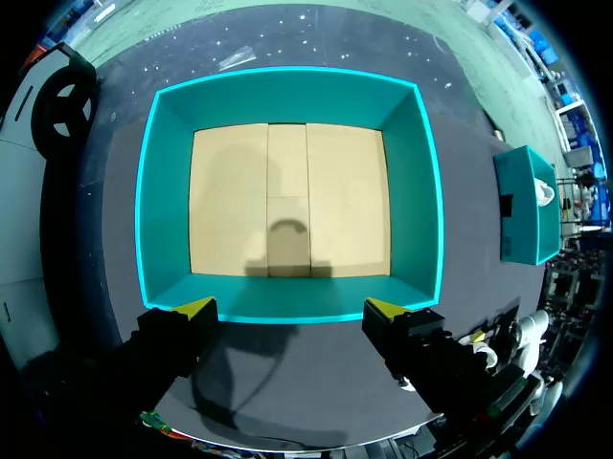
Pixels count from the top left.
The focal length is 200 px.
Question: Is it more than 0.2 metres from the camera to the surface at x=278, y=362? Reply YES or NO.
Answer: YES.

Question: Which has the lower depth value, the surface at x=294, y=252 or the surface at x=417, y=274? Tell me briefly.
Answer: The surface at x=417, y=274.

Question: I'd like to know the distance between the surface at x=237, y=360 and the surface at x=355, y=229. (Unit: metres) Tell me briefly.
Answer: Estimated: 0.345 metres.

